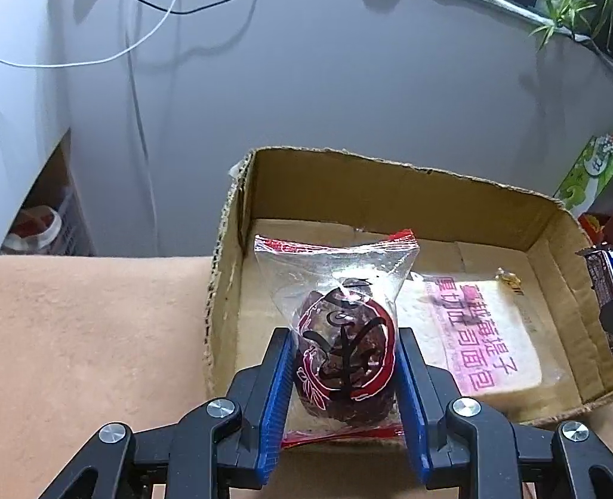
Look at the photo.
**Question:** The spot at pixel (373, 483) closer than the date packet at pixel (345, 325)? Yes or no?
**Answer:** no

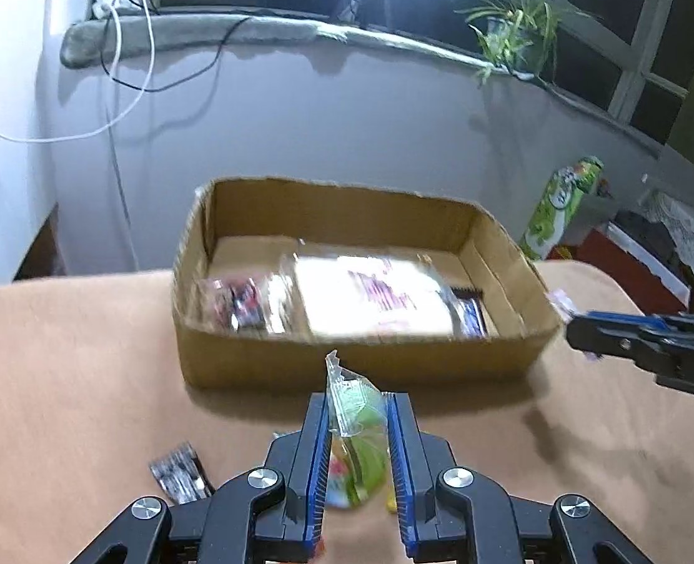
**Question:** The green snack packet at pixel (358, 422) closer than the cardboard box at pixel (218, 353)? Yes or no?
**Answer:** yes

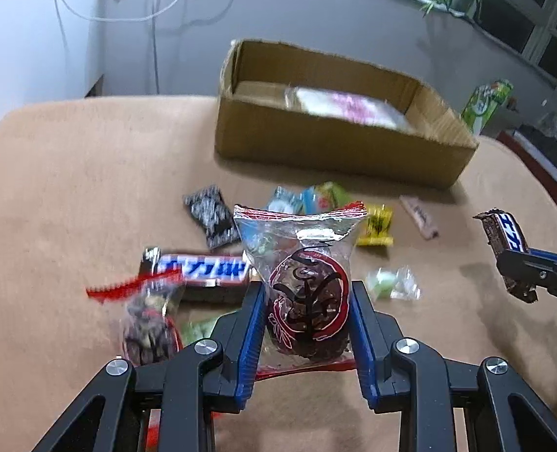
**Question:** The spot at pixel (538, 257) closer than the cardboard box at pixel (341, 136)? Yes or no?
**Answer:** yes

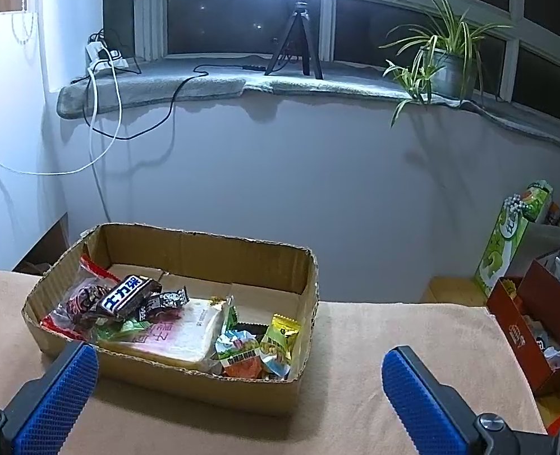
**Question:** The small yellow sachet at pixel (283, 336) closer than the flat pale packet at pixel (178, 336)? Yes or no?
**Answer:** no

